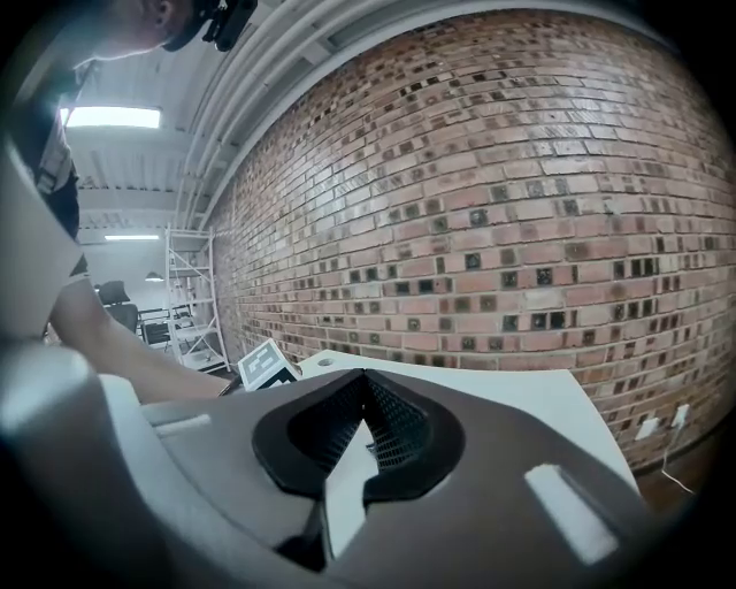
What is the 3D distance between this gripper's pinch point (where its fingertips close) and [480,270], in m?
0.467

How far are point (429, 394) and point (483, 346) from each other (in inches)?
19.34

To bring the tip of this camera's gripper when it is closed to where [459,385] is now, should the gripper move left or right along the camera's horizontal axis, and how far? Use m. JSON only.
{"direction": "right", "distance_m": 0.227}

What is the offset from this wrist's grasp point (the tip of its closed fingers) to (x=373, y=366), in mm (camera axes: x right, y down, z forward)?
(30, 194, 406)

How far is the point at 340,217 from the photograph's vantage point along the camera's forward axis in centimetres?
67.4

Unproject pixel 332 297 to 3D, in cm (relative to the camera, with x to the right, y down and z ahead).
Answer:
(-14.1, 4.4, 73.2)

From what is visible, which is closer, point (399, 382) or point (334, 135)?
point (399, 382)

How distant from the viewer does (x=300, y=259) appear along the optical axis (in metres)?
0.833

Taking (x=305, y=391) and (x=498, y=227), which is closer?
(x=305, y=391)

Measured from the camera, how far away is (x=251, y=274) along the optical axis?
1188 millimetres

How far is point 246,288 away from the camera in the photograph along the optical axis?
126.6cm

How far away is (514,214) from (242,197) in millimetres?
1887

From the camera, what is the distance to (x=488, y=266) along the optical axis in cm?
41.5

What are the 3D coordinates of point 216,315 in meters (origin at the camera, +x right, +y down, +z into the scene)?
(-2.014, 0.388, 1.904)

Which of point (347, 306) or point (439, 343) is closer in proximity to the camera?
point (439, 343)

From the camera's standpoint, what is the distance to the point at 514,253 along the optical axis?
0.374m

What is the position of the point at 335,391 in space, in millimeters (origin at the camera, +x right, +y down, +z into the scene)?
(-15, 51, 76)

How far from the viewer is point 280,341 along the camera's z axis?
3.358 ft

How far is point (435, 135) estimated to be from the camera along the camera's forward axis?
1.443 feet

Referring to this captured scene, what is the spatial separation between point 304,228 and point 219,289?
1.929 meters

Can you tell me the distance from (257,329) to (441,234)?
1.399m

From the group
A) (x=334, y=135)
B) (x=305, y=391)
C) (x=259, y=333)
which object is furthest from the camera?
(x=259, y=333)

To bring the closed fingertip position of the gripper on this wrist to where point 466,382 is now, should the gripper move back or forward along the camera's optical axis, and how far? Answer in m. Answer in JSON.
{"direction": "forward", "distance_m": 0.246}

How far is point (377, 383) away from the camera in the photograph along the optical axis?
0.291ft

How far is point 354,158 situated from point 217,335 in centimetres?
264.2

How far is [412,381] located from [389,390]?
0.018 m

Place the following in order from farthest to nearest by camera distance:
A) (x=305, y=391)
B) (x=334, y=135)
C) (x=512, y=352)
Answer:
(x=334, y=135), (x=512, y=352), (x=305, y=391)
